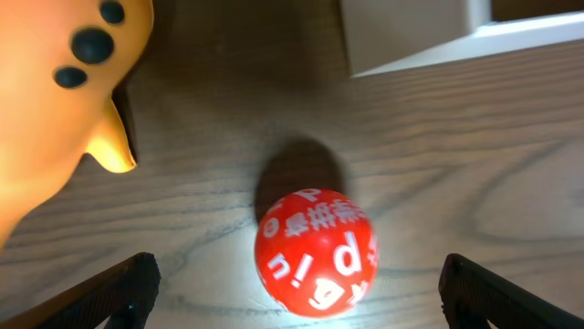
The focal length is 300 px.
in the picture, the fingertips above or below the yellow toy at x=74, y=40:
Below.
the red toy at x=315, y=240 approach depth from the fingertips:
1.1 inches.
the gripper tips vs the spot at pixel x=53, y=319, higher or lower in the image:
Higher.
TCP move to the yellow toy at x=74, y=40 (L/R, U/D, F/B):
Left by 2.9 inches, then up by 2.6 inches, then forward by 1.5 inches.
